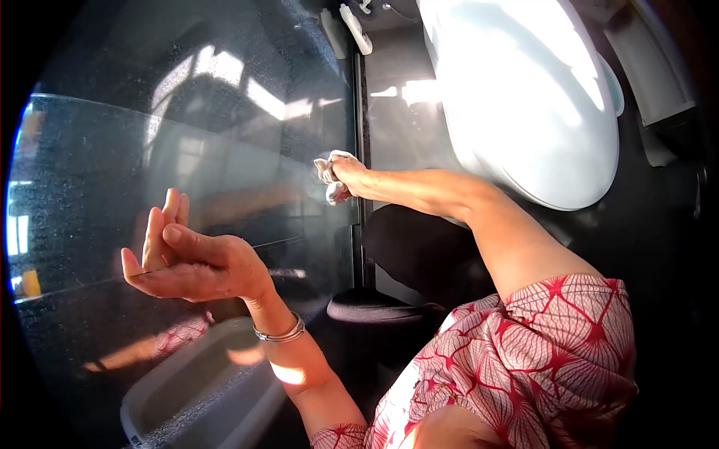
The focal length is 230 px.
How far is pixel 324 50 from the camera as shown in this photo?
417 millimetres

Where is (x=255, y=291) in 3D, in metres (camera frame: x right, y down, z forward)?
(-0.096, 0.062, 0.190)

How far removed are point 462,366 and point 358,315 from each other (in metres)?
0.31

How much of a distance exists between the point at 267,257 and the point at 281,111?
1.863ft

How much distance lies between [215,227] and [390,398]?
97.0 cm

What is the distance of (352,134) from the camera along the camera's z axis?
698mm

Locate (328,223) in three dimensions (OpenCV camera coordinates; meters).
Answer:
(-0.109, -0.003, 0.776)

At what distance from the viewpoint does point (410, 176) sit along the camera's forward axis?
0.33 m

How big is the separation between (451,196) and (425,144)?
431mm

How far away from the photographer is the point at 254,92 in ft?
1.86

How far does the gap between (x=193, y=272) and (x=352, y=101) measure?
2.299 feet

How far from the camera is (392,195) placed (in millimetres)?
358

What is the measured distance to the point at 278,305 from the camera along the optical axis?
0.23m

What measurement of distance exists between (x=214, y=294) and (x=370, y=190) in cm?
28.7

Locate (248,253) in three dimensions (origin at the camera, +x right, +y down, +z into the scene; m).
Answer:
(-0.094, 0.025, 0.178)

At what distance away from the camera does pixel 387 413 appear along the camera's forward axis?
0.625 feet

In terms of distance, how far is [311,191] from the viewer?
0.78 metres

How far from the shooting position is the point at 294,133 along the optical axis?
0.78 metres
